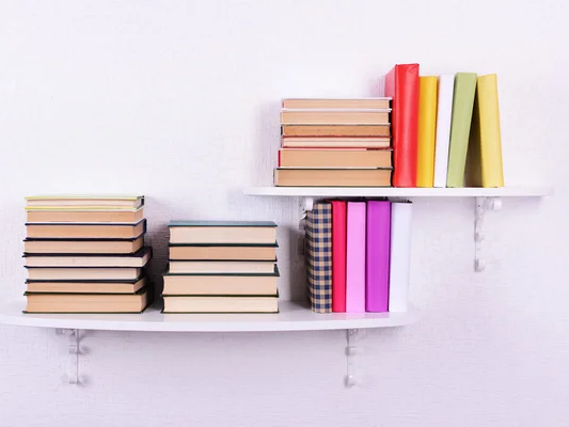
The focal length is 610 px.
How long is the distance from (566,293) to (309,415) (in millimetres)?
666

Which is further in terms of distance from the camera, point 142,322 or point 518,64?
point 518,64

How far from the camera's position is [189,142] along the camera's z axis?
138cm

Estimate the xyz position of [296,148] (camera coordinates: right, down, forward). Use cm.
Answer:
(2, -13, 125)

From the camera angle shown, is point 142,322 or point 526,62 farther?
point 526,62

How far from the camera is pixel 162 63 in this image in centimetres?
137

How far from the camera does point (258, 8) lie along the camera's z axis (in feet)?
4.53

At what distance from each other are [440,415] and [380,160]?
633mm

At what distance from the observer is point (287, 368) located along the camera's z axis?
1.41m

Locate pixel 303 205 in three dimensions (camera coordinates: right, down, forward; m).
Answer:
(0.04, -0.02, 1.37)

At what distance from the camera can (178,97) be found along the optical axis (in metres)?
1.38

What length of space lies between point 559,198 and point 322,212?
0.59 m

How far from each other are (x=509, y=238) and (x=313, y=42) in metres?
0.64

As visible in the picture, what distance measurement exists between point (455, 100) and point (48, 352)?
3.49 feet

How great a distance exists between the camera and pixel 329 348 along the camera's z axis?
4.64 ft

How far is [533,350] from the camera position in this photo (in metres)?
1.43

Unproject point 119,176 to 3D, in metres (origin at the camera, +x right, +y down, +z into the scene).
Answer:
(-0.38, -0.08, 1.37)

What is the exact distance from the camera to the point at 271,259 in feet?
4.10

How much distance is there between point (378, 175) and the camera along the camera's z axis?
1.25 metres

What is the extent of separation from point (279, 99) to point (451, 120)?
38 centimetres
